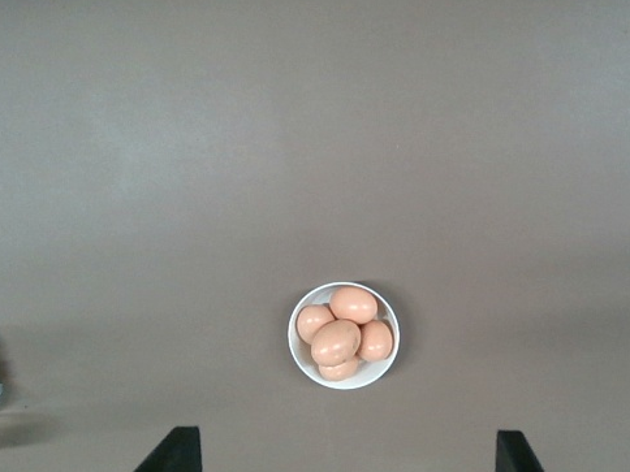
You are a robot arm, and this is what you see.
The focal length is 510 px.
Q: How far does the hand need to go straight ahead to be even with the white bowl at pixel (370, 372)?
A: 37.5 centimeters
Q: How much more forward travel do the fingers need to be level with the brown egg at pixel (335, 343)?
A: 34.2 centimeters
Q: I need to line up with the brown egg at pixel (335, 343). How far sideways?
A: 3.7 centimeters left
